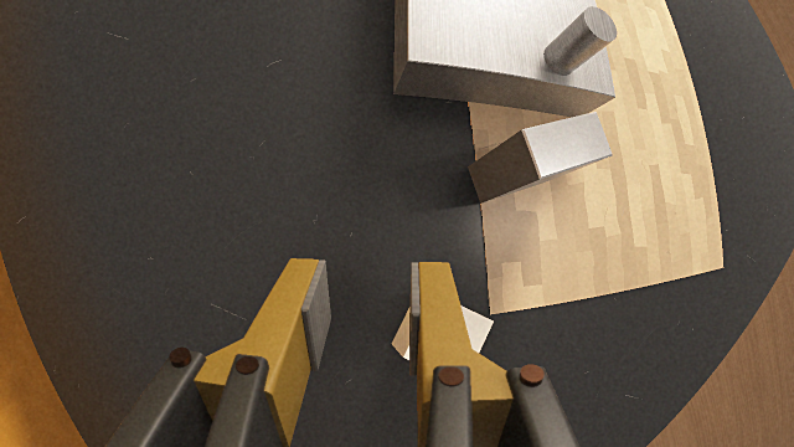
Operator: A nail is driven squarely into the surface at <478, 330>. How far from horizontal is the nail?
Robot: 90 degrees
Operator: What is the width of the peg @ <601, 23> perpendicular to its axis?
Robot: 19 mm
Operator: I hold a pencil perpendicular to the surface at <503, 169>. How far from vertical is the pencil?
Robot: 90 degrees
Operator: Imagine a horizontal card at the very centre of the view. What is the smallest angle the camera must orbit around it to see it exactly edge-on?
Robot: 78 degrees
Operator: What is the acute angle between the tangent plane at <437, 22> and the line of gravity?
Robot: 90 degrees
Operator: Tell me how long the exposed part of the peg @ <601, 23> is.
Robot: 40 mm
